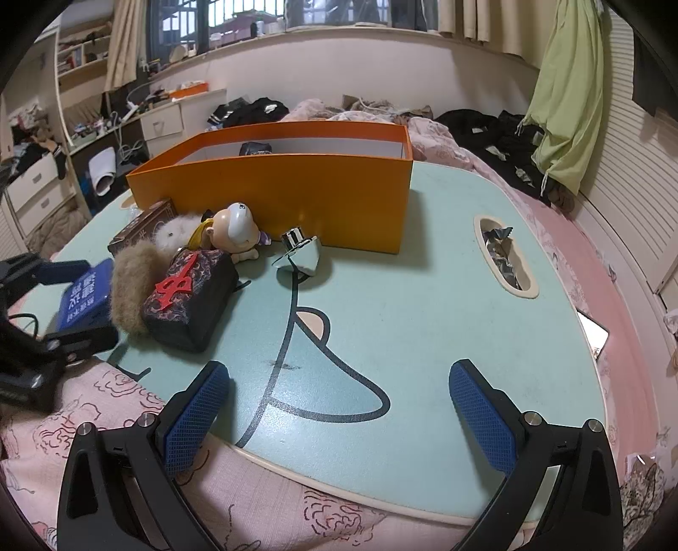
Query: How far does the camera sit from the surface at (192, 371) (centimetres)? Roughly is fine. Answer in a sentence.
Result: The camera is separated from the surface at (192, 371) by 11 centimetres.
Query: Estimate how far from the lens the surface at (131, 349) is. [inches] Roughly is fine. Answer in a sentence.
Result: The range from the camera to the surface at (131, 349) is 5 inches.
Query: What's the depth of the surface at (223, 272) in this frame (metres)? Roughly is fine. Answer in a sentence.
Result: The surface at (223, 272) lies at roughly 0.13 metres from the camera.
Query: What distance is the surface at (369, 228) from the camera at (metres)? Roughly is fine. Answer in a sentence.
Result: Relative to the camera, the surface at (369, 228) sits at a depth of 0.16 metres.
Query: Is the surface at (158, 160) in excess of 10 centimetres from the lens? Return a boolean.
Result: True
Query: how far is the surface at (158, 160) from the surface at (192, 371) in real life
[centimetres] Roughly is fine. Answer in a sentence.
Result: The distance of the surface at (192, 371) from the surface at (158, 160) is about 22 centimetres.
